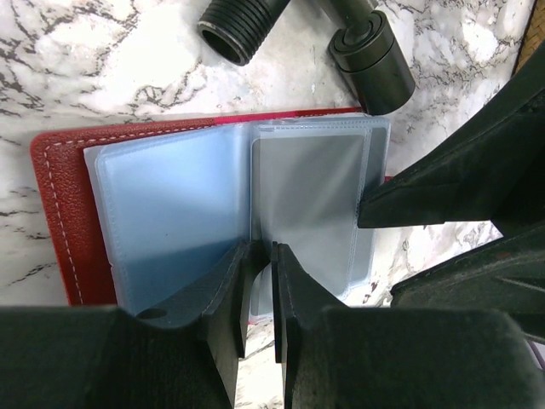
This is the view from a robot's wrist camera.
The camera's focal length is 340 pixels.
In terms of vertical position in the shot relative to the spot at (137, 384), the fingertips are further up.
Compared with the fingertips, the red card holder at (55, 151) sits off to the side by 5.5 centimeters to the left.
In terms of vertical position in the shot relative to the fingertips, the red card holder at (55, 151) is further up.
